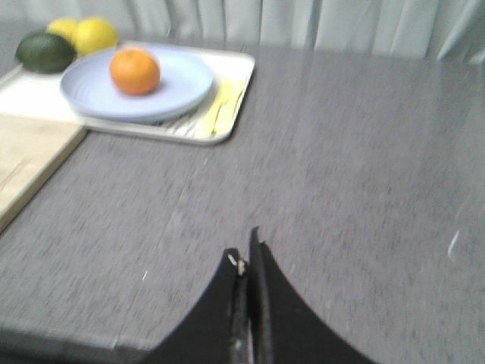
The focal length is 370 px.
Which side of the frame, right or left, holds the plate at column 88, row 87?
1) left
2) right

1

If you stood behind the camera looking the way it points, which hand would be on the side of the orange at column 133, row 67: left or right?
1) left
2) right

1

